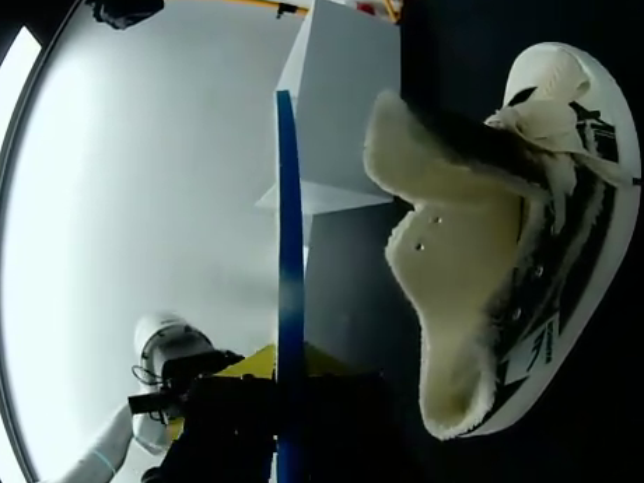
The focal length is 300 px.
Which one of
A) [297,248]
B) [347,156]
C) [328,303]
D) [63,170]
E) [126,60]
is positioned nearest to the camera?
[297,248]

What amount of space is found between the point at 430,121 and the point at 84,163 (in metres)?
1.77

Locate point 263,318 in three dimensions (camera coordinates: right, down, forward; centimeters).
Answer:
(-30.5, 41.1, 151.9)

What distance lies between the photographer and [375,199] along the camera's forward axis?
383 millimetres

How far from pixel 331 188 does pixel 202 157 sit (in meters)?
1.30

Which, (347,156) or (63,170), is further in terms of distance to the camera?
(63,170)

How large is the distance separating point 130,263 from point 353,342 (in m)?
1.37

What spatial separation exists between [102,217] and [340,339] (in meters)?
1.45

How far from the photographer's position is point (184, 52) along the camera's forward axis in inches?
53.77

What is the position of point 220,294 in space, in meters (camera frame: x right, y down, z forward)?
(-0.522, 0.277, 1.454)

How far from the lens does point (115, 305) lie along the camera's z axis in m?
1.26

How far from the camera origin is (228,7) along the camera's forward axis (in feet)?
4.71

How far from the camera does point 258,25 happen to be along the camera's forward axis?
4.914 ft

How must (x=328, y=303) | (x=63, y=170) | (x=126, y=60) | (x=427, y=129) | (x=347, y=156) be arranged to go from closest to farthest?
(x=427, y=129) < (x=347, y=156) < (x=328, y=303) < (x=63, y=170) < (x=126, y=60)

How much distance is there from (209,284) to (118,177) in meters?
0.77

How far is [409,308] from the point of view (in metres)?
0.30

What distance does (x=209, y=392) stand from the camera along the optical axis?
6.8 cm

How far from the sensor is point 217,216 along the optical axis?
4.770 feet

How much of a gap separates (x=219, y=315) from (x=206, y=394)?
150.8 cm

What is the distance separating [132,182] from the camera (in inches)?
51.17

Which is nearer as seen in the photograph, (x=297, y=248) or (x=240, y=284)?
(x=297, y=248)

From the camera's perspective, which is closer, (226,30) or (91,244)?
(91,244)

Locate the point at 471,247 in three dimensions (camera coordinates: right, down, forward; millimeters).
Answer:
(86, 3, 154)
